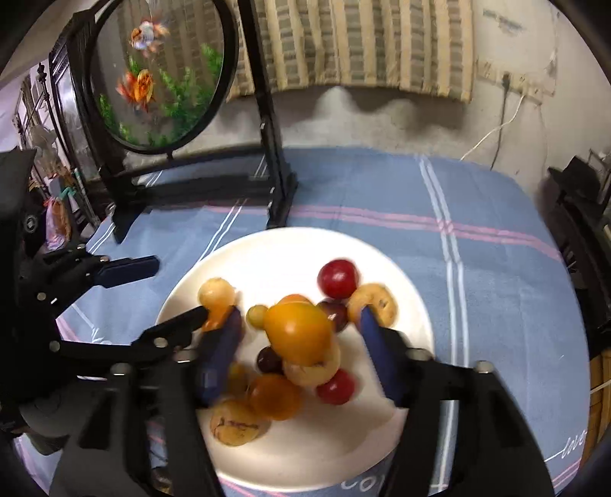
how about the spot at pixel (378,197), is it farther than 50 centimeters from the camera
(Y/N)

N

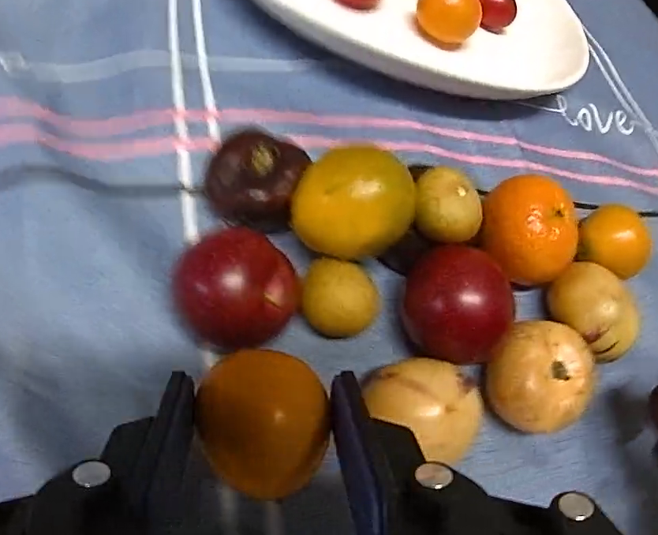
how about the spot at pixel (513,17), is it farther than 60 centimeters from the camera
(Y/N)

N

